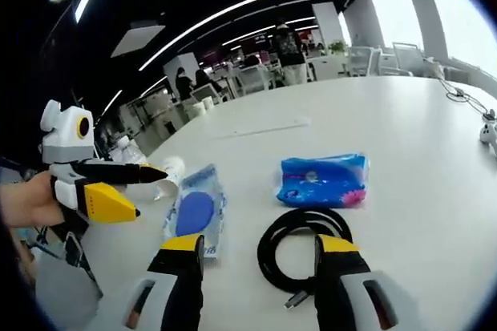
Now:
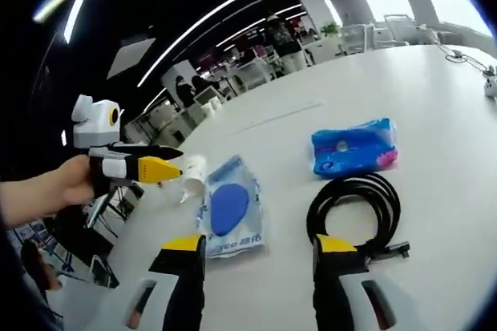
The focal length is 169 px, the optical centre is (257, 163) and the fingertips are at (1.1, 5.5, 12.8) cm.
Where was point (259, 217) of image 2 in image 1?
[218, 231]
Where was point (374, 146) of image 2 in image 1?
[343, 182]
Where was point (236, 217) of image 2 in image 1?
[199, 226]
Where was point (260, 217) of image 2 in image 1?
[219, 231]
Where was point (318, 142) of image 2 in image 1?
[288, 169]
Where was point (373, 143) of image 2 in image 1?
[342, 178]
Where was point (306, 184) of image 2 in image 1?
[268, 208]
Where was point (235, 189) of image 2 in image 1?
[203, 198]
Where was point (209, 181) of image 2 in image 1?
[183, 185]
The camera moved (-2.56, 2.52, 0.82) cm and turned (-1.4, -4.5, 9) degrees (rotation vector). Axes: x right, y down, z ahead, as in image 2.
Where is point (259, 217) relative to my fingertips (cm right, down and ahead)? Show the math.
In image 1: (218, 231)
Lens distortion: too large to triangulate
Depth by eye: about 22.5 cm
Right of the camera: about 0.3 cm
Down from the camera: about 7.5 cm
Offset = (right, down, depth) - fingertips = (0.3, 7.5, 22.5) - (1.1, 5.5, 12.8) = (-0.8, 2.0, 9.7) cm
Between the fingers? no
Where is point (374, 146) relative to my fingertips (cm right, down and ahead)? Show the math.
In image 1: (343, 182)
Lens distortion: too large to triangulate
Depth by eye: about 20.5 cm
Right of the camera: about 17.3 cm
Down from the camera: about -2.5 cm
Offset = (right, down, depth) - fingertips = (17.3, -2.5, 20.5) - (1.1, 5.5, 12.8) = (16.2, -8.0, 7.7) cm
Between the fingers? no
